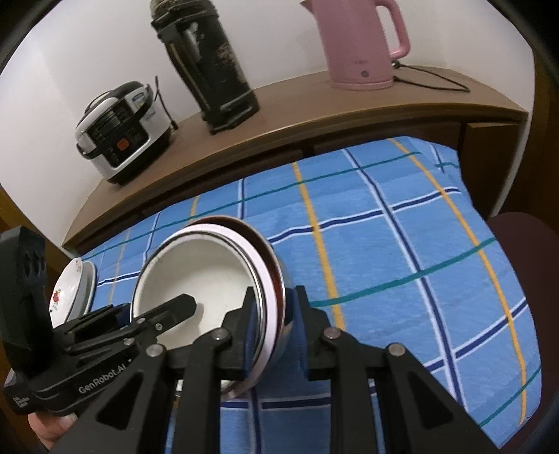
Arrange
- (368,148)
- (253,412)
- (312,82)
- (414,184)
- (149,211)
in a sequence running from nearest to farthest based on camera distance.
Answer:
1. (253,412)
2. (414,184)
3. (368,148)
4. (149,211)
5. (312,82)

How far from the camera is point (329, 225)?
0.702ft

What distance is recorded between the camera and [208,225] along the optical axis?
0.137 metres

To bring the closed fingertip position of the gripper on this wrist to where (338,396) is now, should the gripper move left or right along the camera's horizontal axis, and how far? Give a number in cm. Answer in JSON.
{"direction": "right", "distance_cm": 1.9}

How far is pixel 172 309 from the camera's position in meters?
0.138

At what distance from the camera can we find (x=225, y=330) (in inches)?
3.20

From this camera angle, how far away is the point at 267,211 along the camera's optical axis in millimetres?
254

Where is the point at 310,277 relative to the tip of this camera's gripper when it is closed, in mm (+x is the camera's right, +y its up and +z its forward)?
(32, 2, 59)

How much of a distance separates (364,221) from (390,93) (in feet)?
0.970

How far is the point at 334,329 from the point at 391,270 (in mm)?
117

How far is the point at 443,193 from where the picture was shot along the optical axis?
187 mm

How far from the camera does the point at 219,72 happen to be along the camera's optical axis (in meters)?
0.278

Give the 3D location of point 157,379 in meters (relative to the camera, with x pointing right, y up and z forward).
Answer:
(-0.040, -0.049, 0.054)

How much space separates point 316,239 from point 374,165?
0.138 metres

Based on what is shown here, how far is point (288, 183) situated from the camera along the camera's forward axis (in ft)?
0.898

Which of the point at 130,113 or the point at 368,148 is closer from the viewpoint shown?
the point at 368,148

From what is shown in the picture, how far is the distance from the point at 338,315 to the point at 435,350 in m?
0.090

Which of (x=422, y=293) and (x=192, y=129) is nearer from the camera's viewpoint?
(x=422, y=293)

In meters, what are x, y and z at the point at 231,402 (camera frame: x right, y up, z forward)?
(-0.035, -0.139, 0.140)

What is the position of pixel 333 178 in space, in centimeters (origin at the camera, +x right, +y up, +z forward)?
(7.5, 7.4, 25.4)

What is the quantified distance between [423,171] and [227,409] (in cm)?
33.4

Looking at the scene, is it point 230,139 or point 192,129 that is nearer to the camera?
point 230,139

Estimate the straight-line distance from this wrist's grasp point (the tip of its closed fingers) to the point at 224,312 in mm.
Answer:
49

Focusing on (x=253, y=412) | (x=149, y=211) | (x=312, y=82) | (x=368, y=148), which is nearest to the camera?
(x=253, y=412)

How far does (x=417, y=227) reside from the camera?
0.588ft

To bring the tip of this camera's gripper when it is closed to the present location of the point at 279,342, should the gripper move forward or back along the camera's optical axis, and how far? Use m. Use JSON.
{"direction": "back", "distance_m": 0.023}

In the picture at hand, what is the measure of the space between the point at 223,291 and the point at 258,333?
0.205 ft
